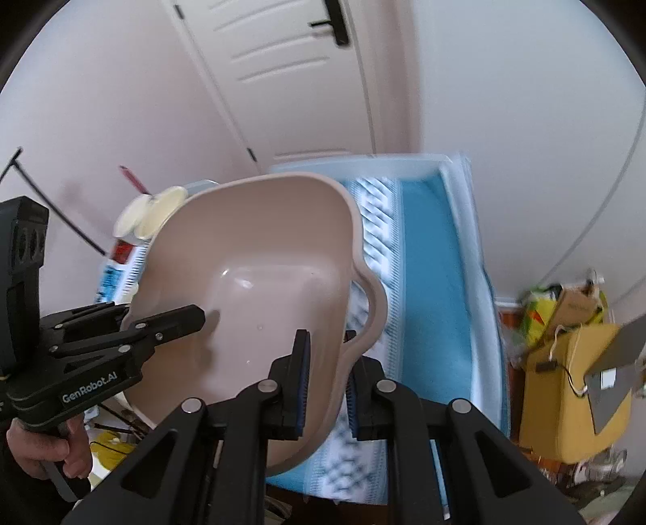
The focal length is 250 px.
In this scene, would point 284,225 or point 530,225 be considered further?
point 530,225

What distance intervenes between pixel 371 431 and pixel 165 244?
175 millimetres

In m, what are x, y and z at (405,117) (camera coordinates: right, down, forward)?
(0.457, -0.868, 1.128)

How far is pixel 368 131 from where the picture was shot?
49.46 inches

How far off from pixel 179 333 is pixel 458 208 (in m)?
0.32

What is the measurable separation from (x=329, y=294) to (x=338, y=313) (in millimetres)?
18

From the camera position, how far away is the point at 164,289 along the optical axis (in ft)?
0.51

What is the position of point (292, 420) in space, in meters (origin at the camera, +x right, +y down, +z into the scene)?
(-0.009, 0.044, 0.065)

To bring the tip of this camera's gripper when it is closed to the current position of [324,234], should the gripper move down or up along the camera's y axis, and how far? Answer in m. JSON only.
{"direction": "up", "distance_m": 0.064}

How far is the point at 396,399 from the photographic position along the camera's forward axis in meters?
0.07

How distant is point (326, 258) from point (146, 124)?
1203 millimetres

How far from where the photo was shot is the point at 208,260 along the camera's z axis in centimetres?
18.7

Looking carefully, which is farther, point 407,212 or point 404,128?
point 404,128

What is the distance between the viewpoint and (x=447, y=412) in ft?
0.21

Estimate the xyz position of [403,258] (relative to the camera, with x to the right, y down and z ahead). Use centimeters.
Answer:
(9.7, -2.0, 29.3)

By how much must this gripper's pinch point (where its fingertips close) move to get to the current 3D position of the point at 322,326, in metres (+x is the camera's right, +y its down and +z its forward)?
(-0.001, -0.001, 0.038)

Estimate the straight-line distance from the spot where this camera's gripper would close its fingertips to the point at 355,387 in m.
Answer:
0.05

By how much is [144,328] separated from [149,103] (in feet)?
4.10

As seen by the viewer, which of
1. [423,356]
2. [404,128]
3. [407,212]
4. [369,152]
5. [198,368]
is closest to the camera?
[198,368]

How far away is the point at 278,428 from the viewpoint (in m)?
0.06

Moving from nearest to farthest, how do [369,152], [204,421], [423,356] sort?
[204,421]
[423,356]
[369,152]

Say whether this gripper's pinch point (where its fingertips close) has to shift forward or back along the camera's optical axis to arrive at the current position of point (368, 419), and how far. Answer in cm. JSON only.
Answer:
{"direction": "back", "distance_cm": 6.3}

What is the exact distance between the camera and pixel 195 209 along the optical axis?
0.530 ft

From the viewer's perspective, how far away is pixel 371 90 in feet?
3.35

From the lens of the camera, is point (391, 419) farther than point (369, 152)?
No

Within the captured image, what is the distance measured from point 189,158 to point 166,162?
159 mm

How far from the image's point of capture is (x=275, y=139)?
54.91 inches
